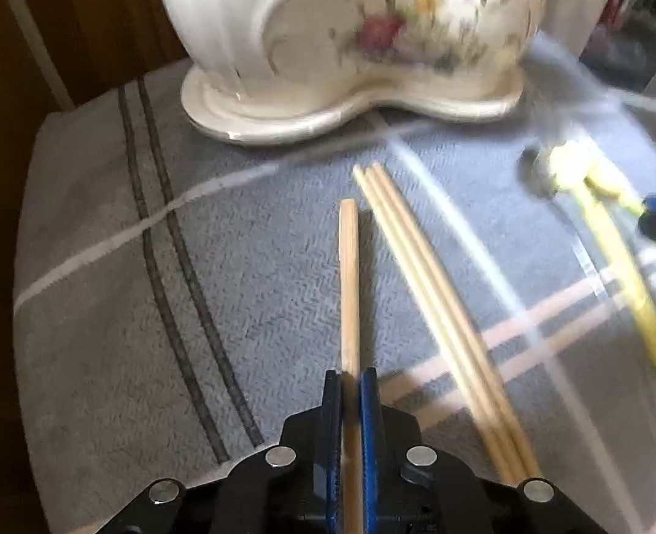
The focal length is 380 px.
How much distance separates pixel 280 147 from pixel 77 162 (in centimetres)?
12.6

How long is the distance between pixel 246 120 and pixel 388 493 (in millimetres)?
155

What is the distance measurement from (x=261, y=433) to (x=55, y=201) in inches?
6.69

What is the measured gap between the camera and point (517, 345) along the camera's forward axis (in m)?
0.14

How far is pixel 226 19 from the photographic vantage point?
10.8 centimetres

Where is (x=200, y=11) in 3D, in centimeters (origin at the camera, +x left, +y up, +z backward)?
(4.6, 9.0, -10.6)

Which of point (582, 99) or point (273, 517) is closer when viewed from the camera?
point (273, 517)

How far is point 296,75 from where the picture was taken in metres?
0.14

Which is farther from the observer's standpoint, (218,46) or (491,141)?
(491,141)

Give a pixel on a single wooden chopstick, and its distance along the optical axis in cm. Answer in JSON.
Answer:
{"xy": [348, 278], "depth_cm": 14.7}

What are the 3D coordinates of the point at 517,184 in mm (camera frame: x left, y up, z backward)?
(-97, 44, -176)

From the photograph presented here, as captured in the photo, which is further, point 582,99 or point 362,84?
point 582,99

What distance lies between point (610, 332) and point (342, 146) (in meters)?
0.16

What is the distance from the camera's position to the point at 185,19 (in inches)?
4.44

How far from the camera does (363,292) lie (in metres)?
0.15

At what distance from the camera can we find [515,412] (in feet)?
0.41

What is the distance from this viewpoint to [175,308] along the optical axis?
144 mm

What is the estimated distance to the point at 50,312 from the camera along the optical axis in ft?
0.47
